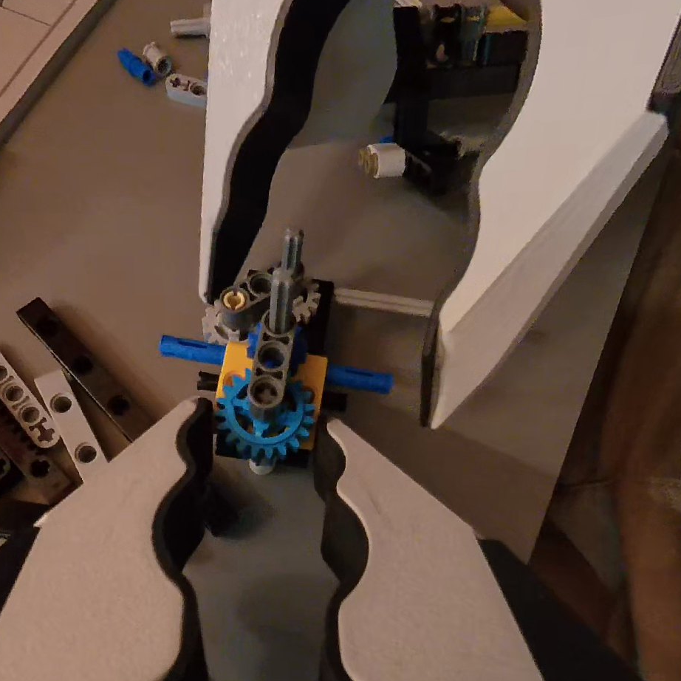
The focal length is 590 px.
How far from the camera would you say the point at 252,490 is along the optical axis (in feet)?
0.508

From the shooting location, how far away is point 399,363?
181mm

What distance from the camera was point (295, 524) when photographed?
0.152 meters

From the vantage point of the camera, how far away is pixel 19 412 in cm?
15.2

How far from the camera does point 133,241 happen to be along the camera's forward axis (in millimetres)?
190

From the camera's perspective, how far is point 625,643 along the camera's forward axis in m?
0.186

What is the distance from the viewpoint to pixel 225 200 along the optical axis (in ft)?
0.469

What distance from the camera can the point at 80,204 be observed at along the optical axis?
0.194 metres

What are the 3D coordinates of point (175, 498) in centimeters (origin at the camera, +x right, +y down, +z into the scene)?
(-2.9, 2.8, 9.6)

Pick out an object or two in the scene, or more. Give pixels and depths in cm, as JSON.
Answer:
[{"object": "black partial build", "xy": [413, 91], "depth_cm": 19.6}, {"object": "small gear assembly", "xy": [267, 372], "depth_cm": 12.1}]
